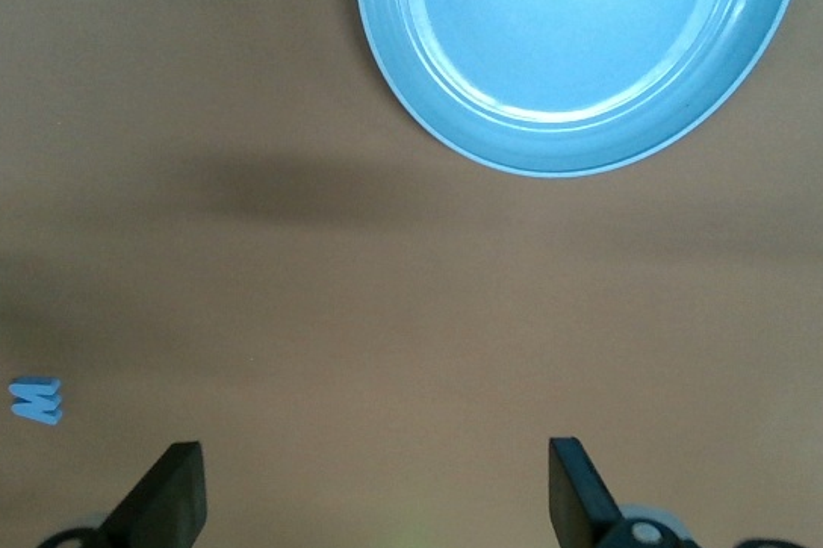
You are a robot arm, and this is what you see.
Operator: Does the blue plate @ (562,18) lie left or right of the jaws?
Robot: Right
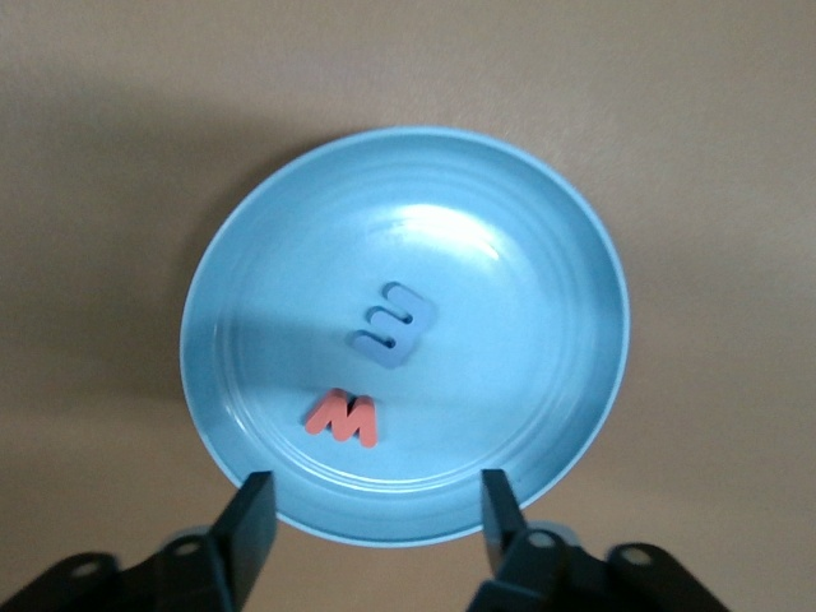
Operator: Does the blue plate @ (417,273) lie left or right of the jaws?
Robot: Right
